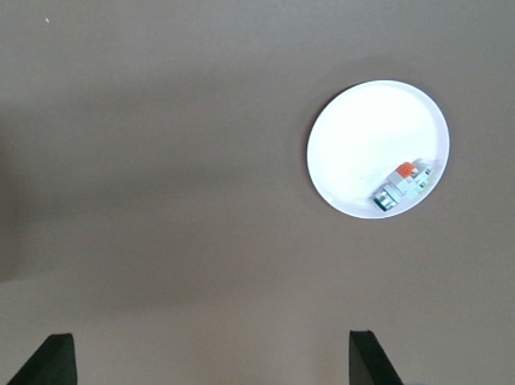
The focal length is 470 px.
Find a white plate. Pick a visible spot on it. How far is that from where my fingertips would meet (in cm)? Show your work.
Where the fingertips would meet: pixel (212, 341), depth ≈ 16.4 cm
White plate: pixel (379, 125), depth ≈ 60.1 cm
Ahead = object depth - fingertip depth = 60.1 - 16.4 = 43.7 cm
Right of the fingertips ≈ 18.8 cm
Down from the fingertips ≈ -12.0 cm
Straight-line distance = sqrt(ahead^2 + right^2 + down^2) = sqrt(43.7^2 + 18.8^2 + (-12.0)^2) = 49.1 cm
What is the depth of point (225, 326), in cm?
68.5
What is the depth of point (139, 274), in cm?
65.6
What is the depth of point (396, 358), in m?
0.711
